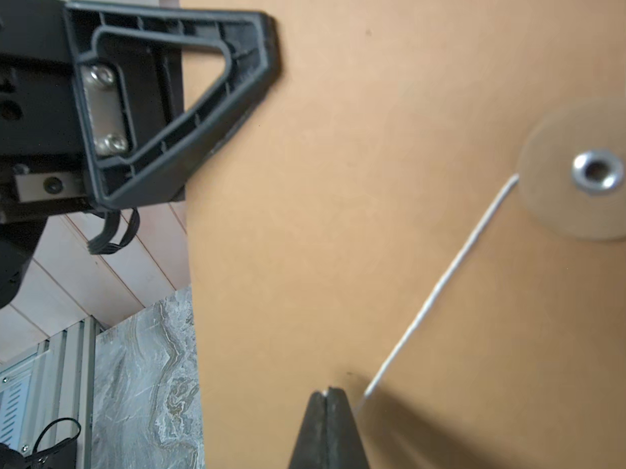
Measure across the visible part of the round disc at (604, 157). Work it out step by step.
True size ≈ 2.3 cm
Opposite edges: (604, 99), (604, 239)
Size in the image = 239 - 99 = 140 px
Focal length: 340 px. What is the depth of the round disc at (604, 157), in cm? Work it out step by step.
Distance = focal length · true size / size in the image = 340 · 2.3 / 140 = 5.6 cm
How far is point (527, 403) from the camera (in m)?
0.076
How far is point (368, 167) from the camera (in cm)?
8.3
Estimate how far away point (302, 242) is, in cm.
10.0
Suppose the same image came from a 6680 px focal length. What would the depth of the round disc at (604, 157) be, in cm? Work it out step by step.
Distance = focal length · true size / size in the image = 6680 · 2.3 / 140 = 109.7 cm
